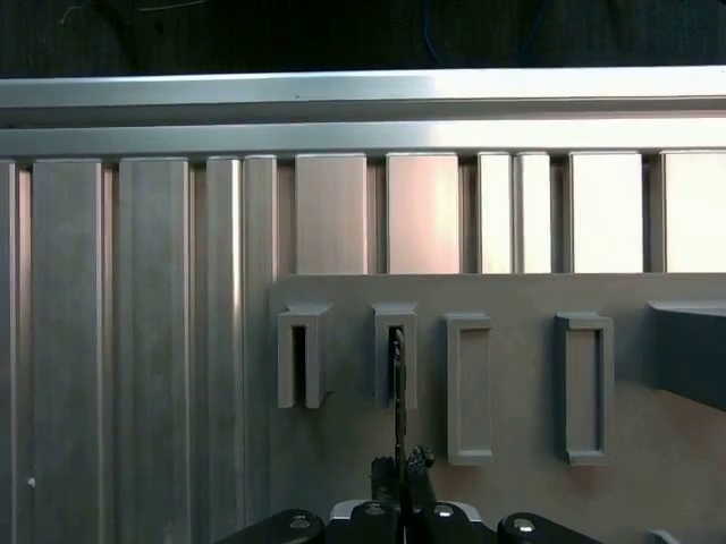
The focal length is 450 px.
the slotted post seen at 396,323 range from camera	0.174 meters
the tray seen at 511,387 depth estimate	0.187 meters
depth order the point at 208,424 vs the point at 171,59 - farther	The point at 171,59
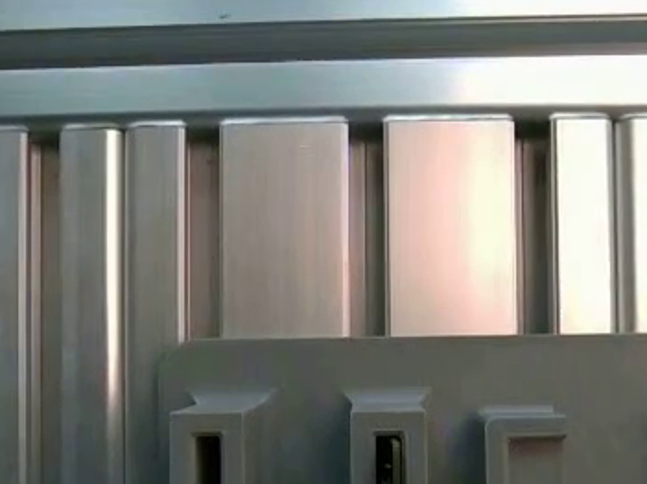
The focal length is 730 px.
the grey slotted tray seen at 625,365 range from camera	0.164 meters
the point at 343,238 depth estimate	0.176 meters
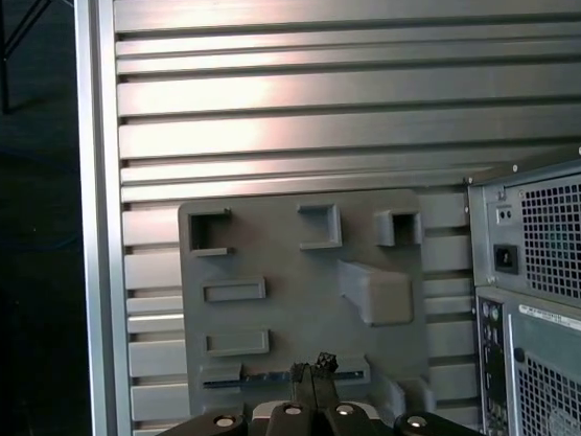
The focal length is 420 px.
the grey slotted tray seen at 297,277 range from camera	0.373 meters
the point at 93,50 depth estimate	0.381 meters
